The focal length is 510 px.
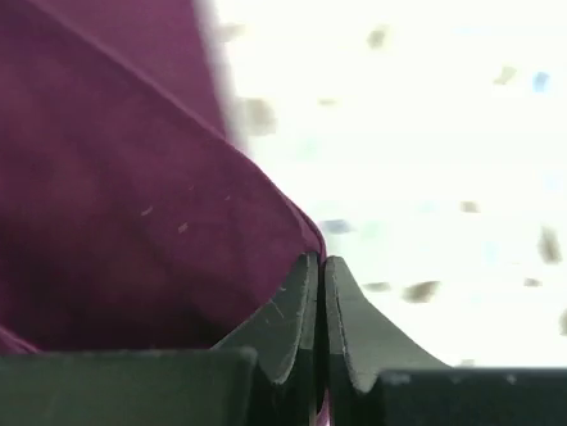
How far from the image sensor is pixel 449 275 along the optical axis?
10.31 inches

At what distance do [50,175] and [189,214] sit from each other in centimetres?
6.1

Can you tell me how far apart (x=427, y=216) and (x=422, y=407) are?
240 millimetres

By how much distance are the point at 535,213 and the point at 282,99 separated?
0.152 metres

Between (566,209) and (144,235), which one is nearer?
(144,235)

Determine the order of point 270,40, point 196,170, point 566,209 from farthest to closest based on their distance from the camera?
point 566,209
point 270,40
point 196,170

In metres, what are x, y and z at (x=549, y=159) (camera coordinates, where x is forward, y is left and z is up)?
(0.272, -0.150, 0.030)

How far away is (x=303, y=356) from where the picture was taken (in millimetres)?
78

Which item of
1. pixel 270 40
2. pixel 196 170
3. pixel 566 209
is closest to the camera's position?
pixel 196 170

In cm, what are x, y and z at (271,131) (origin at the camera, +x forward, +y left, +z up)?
(25.0, 0.6, 4.0)

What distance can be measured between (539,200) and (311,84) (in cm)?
14.2

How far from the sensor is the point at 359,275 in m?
0.256

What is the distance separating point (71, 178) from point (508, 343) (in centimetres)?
23.4

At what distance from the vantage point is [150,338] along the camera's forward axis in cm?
22.4

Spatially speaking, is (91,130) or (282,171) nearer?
(91,130)

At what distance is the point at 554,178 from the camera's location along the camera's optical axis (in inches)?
10.69

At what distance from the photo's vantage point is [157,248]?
22.2cm

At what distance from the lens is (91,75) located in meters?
0.224

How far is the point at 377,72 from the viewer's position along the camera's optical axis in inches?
10.20

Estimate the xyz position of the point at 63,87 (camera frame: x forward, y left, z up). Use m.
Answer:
(0.224, 0.094, 0.054)

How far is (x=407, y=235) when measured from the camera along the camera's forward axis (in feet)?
0.850

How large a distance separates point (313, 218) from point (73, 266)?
11.0cm

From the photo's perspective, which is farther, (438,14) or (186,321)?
(438,14)
